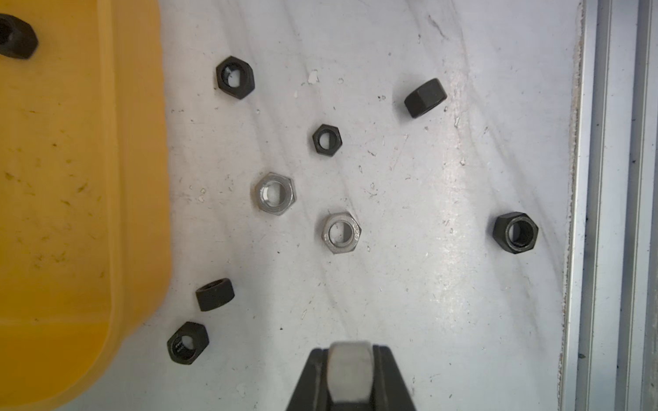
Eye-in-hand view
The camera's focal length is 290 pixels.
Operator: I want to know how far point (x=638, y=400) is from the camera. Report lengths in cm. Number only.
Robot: 22
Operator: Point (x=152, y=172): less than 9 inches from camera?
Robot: yes
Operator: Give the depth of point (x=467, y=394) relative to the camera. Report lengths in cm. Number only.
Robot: 21
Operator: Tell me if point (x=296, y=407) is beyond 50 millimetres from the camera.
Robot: yes
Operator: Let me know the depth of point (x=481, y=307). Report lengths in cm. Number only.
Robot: 21
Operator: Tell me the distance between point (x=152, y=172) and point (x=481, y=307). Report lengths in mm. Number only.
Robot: 225
